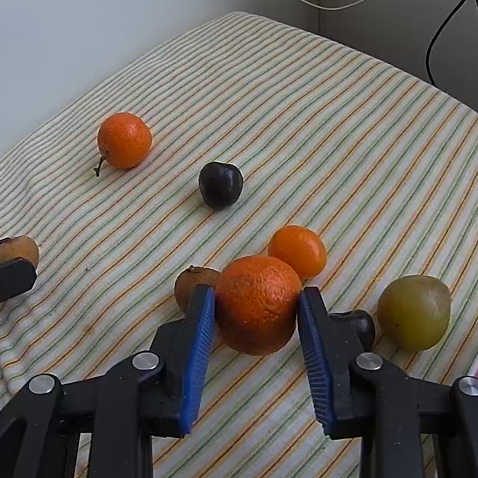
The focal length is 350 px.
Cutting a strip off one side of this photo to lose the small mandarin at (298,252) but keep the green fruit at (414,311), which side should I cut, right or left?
left

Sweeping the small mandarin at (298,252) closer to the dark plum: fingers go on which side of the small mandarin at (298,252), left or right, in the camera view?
right

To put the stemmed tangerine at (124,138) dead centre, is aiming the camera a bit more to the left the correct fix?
yes

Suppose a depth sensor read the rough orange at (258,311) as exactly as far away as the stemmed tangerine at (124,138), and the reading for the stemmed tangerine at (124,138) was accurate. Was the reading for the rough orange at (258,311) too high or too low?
too high

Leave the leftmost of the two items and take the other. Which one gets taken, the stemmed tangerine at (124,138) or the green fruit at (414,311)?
the green fruit

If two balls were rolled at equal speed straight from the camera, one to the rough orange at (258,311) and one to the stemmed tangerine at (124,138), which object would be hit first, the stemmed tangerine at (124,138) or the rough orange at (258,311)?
the rough orange

